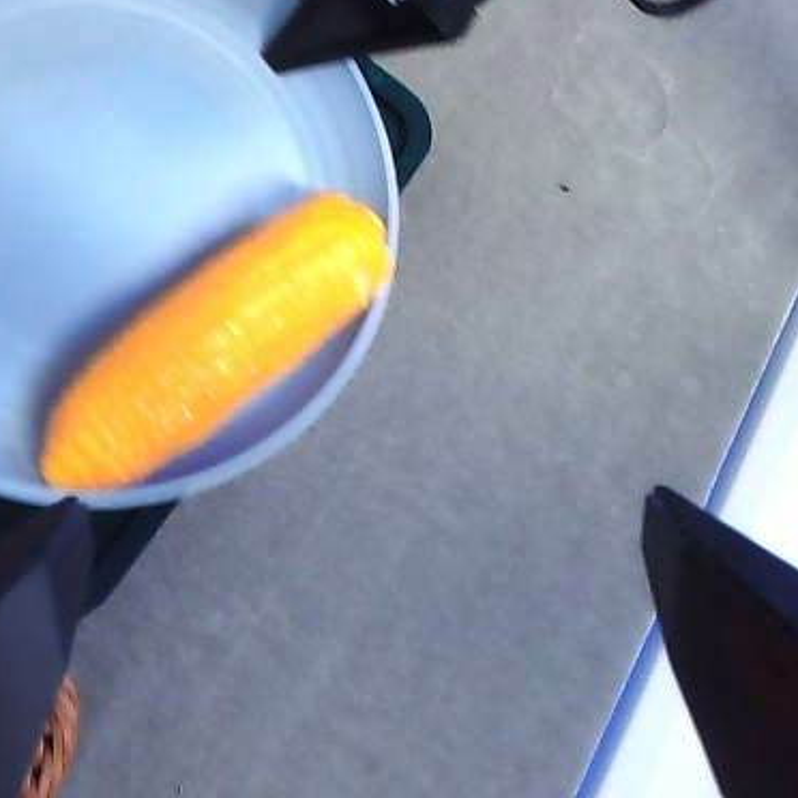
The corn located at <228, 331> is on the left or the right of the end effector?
left

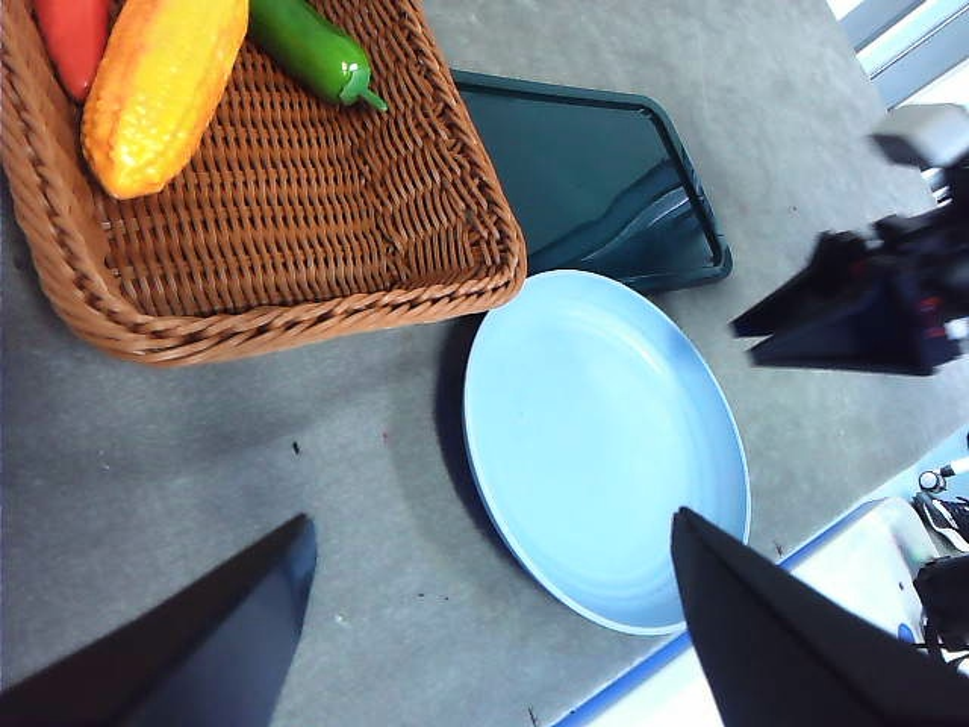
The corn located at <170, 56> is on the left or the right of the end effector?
left

